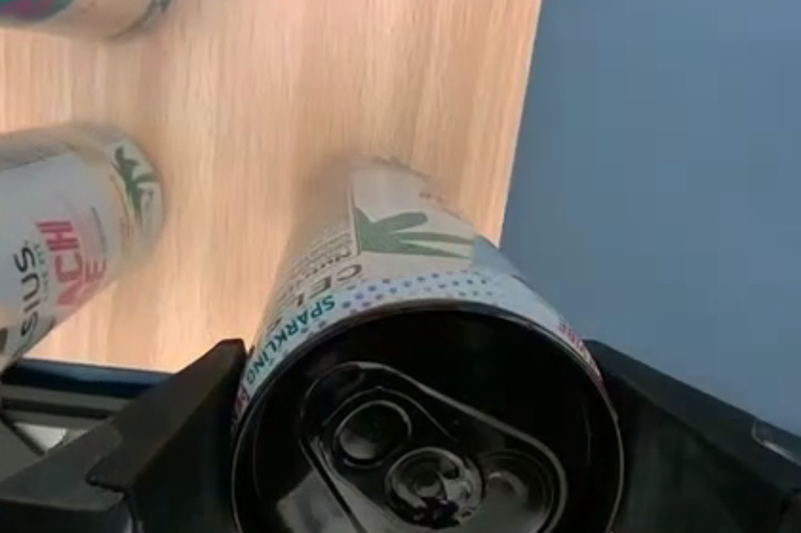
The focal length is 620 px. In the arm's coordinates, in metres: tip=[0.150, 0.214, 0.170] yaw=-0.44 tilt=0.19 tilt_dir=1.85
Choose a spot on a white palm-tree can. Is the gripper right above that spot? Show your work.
White palm-tree can: pixel (421, 415)
Spot straight below the gripper: (414, 375)
Gap right in the picture: about 0.001 m
Gap up in the picture: about 0.004 m
Picture right, in the arm's axes = (cos(yaw), sin(yaw)) = (cos(-0.44), sin(-0.44)) = (0.905, -0.426)
Picture up, in the arm's axes = (-sin(yaw), cos(yaw)) = (0.426, 0.905)
Move = gap right * picture right + gap up * picture up = 0.001 * (0.905, -0.426) + 0.004 * (0.426, 0.905) = (0.003, 0.003) m
New position = tip + move = (0.150, 0.214) + (0.003, 0.003) = (0.153, 0.217) m
Distance to move = sqrt(0.003^2 + 0.003^2) = 0.004 m
Lined up (within 0.02 m)? 0.004 < 0.02, so yes
